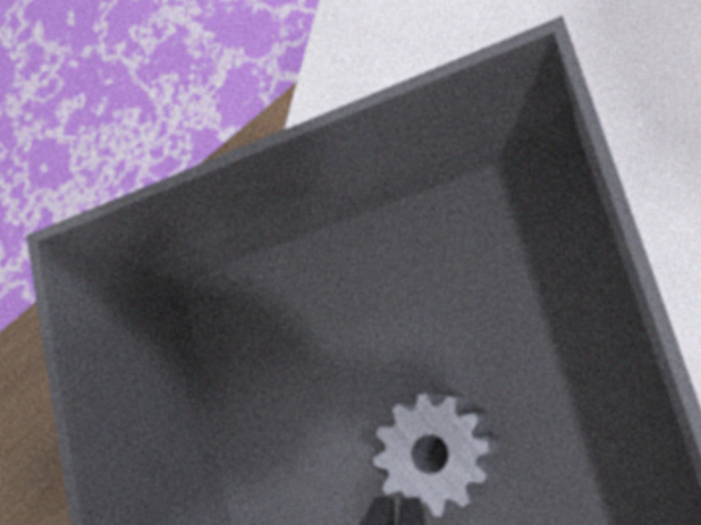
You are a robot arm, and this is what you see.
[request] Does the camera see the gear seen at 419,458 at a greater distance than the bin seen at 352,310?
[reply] No.
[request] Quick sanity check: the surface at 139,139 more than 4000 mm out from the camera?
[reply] No.
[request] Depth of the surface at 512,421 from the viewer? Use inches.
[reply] 9 in, roughly.
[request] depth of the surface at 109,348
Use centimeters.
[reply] That's 25 cm.
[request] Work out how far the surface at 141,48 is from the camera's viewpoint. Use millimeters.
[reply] About 1467 mm from the camera.
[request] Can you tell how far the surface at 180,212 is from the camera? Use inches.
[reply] 9 in from the camera.
